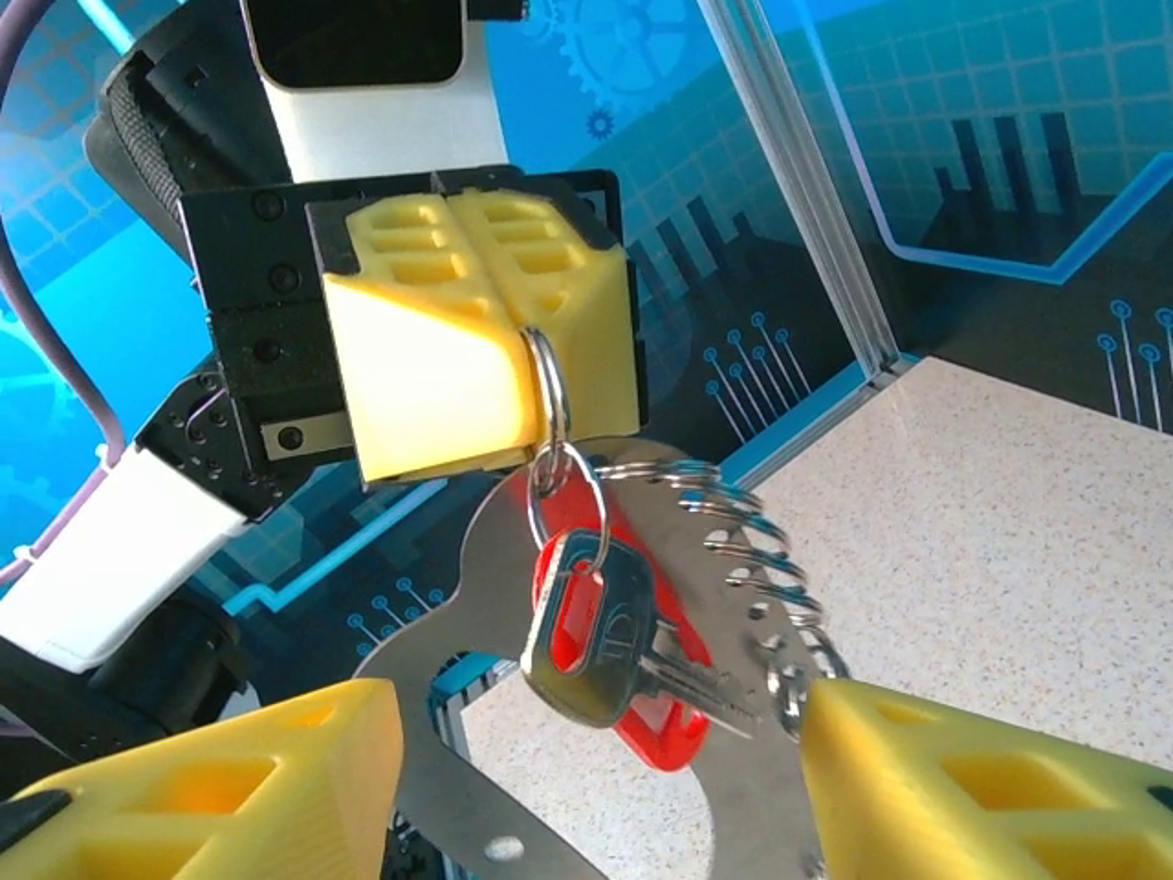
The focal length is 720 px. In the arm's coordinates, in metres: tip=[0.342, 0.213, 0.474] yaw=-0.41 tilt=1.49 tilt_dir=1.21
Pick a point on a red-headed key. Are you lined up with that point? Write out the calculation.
Red-headed key: at (596, 633)
Going straight down, the gripper lands: below the picture
Offset right in the picture ≈ 0.000 m
Offset up in the picture ≈ 0.015 m
Picture right, in the arm's axes = (cos(yaw), sin(yaw)) = (cos(-0.41), sin(-0.41)) = (0.917, -0.399)
Picture up, in the arm's axes = (-sin(yaw), cos(yaw)) = (0.399, 0.917)
Move = offset right * picture right + offset up * picture up = 0.000 * (0.917, -0.399) + 0.015 * (0.399, 0.917) = (0.006, 0.014) m
Target = tip + move = (0.342, 0.213) + (0.006, 0.014) = (0.348, 0.227) m
Distance to move = sqrt(0.006^2 + 0.014^2) = 0.015 m
Lined up (within 0.02 m)? 0.015 < 0.02, so yes
